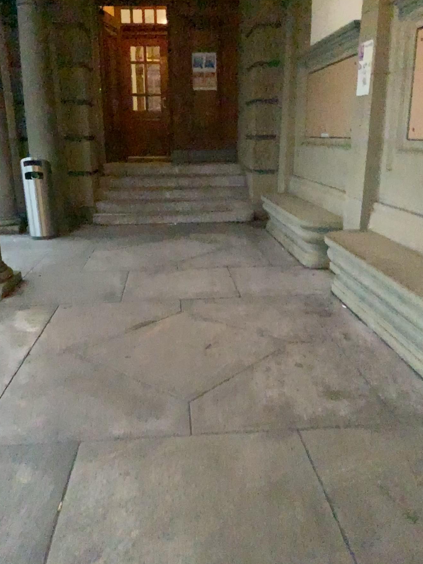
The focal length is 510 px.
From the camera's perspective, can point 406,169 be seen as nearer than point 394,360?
No

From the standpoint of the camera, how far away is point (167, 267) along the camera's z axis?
192 inches

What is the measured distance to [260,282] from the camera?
175 inches

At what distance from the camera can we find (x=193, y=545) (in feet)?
5.50

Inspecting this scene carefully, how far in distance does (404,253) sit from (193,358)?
4.99ft

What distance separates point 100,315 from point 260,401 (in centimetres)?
163

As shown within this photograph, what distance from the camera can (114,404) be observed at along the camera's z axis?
2555 millimetres

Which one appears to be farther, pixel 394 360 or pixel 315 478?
pixel 394 360

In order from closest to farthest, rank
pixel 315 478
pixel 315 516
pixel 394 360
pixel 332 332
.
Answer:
pixel 315 516
pixel 315 478
pixel 394 360
pixel 332 332

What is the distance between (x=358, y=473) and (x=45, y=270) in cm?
365

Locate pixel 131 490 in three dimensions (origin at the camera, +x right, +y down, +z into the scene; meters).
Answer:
(-0.31, 0.79, 1.94)

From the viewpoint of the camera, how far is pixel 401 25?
3810 mm

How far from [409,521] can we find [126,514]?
99 cm

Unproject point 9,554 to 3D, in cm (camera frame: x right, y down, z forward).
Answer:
(-66, 89, 165)

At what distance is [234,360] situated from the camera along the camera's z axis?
3016 millimetres

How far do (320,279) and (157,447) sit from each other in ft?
8.95

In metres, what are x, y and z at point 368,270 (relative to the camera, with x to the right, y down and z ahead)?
(1.02, -0.08, 3.32)

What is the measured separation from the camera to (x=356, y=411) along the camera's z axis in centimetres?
246

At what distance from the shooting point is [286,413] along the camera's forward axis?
2445mm

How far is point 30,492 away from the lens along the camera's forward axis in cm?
193

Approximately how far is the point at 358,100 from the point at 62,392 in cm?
343

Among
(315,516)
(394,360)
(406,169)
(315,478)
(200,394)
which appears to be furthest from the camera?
(406,169)

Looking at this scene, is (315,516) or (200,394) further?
(200,394)
